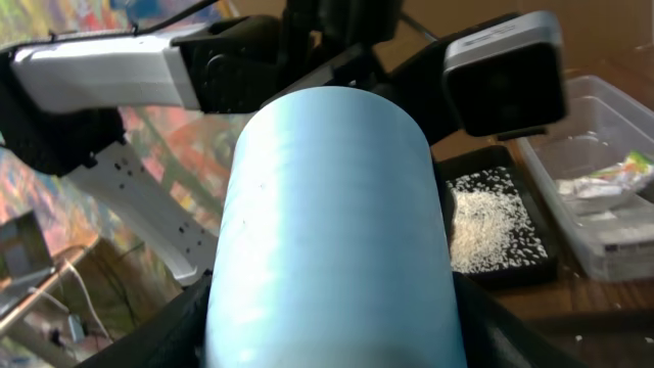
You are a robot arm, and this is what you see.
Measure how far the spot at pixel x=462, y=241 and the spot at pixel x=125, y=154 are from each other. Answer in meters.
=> 0.463 m
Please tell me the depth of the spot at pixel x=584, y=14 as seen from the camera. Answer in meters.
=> 0.654 m
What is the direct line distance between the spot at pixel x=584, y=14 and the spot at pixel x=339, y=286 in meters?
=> 0.858 m
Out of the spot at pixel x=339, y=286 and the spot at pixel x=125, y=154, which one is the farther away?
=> the spot at pixel x=125, y=154
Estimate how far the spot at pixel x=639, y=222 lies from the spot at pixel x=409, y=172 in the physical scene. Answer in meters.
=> 0.432 m
